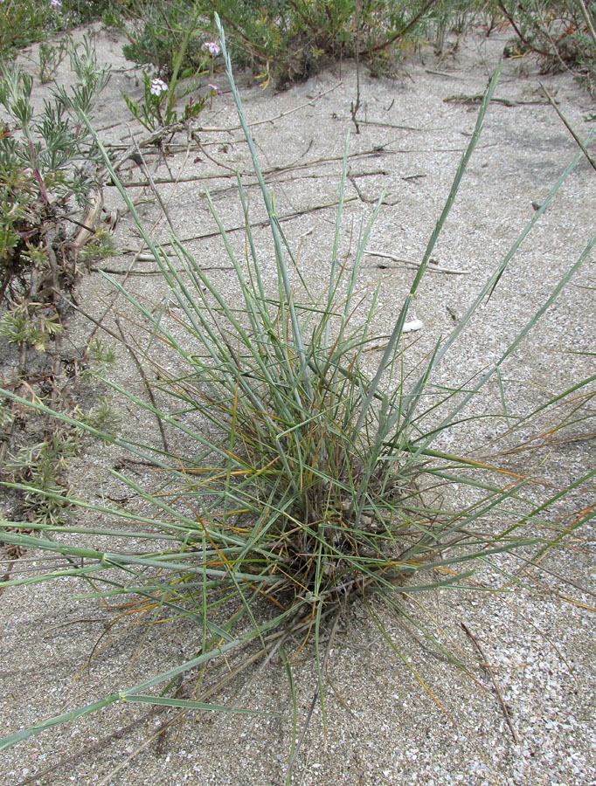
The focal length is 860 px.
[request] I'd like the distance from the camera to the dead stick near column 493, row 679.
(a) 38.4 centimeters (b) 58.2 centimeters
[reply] (b)
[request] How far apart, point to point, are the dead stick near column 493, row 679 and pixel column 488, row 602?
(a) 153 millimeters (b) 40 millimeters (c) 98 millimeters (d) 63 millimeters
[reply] (d)
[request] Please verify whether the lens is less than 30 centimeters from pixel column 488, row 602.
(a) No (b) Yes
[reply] (a)
